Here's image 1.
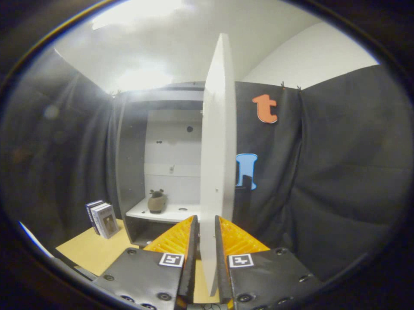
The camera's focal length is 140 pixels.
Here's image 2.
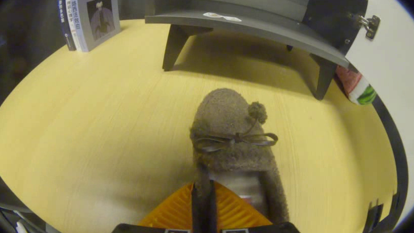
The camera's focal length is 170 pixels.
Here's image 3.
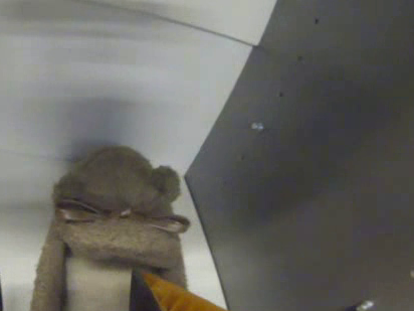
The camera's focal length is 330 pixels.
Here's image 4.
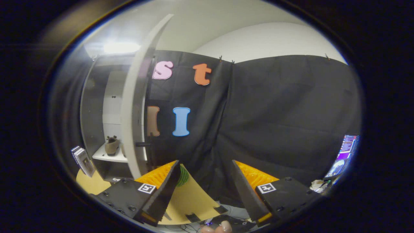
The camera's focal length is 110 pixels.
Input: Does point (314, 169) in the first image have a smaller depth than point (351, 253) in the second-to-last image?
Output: no
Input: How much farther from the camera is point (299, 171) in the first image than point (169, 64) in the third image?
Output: 56.7 cm
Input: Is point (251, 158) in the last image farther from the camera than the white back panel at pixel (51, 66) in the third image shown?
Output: yes
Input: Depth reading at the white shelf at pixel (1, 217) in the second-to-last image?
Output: 18.6 cm
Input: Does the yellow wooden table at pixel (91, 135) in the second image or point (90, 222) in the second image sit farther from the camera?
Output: the yellow wooden table at pixel (91, 135) in the second image
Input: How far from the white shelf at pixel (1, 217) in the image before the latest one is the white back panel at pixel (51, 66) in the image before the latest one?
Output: 12.9 cm
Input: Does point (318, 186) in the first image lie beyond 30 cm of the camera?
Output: yes
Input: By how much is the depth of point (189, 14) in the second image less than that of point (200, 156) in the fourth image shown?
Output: 81.3 cm
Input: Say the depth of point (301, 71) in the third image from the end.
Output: 36.8 cm
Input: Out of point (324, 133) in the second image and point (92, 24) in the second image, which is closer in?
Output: point (324, 133) in the second image
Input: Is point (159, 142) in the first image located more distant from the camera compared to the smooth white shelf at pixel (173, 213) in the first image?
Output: yes
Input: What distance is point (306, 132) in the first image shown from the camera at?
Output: 75.5 cm
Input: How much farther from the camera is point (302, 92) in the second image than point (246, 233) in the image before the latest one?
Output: 10.4 cm
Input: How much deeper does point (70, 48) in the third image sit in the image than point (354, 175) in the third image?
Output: 6.0 cm
